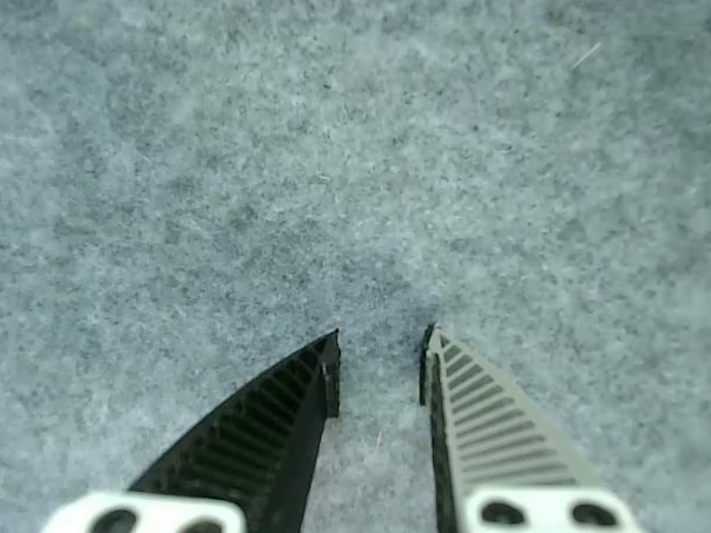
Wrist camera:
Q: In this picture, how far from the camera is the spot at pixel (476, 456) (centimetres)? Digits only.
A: 8.5
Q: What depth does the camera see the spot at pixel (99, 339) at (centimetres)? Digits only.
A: 13.0
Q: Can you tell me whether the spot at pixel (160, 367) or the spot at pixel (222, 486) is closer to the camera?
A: spot at pixel (222, 486)
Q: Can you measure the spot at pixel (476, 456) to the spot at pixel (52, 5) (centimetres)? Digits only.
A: 13.0
